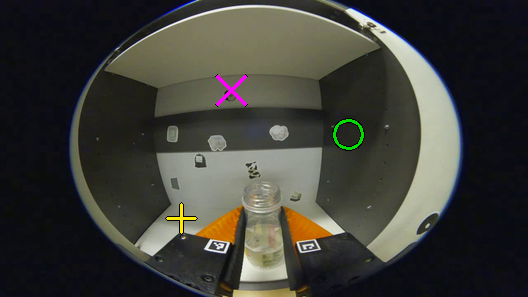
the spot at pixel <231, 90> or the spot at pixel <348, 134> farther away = spot at pixel <231, 90>
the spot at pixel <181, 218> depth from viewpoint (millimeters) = 273
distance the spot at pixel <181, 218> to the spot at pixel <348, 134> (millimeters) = 480
